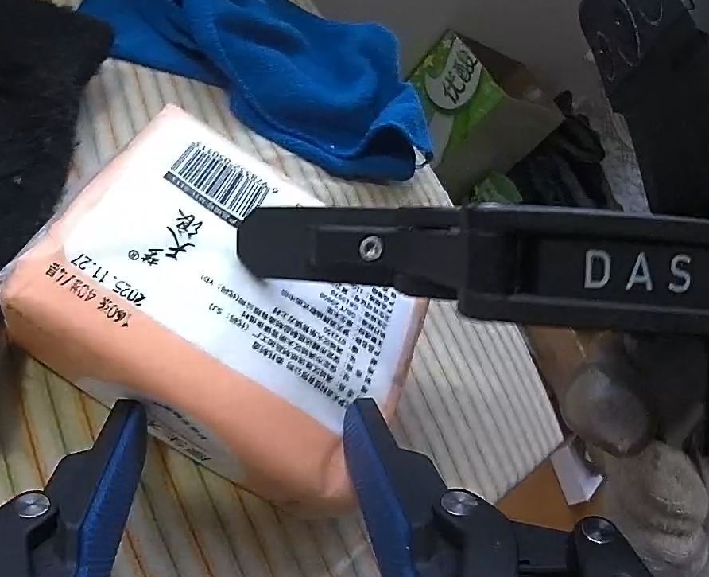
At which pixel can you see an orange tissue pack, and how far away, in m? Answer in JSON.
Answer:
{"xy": [208, 312], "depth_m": 0.116}

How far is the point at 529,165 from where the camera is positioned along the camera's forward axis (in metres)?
0.707

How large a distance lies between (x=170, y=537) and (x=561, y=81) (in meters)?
0.889

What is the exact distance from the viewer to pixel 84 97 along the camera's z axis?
179 mm

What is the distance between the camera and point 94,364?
103 mm

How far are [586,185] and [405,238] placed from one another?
74.5 cm

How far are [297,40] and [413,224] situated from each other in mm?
195

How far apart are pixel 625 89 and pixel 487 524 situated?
13.5 centimetres

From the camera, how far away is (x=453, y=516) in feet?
0.253

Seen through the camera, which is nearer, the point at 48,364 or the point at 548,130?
the point at 48,364

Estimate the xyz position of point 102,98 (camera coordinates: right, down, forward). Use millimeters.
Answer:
(-108, -86, 184)

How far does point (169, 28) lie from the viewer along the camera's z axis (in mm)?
224

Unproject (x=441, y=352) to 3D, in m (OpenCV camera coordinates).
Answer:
(0.041, 0.029, 0.227)

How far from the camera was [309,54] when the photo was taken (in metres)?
0.255

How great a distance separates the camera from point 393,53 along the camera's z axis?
0.253m

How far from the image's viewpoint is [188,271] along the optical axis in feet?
0.385

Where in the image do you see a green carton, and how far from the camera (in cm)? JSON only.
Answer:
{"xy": [462, 89], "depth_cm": 54.2}

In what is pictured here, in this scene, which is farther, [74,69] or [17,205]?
[74,69]
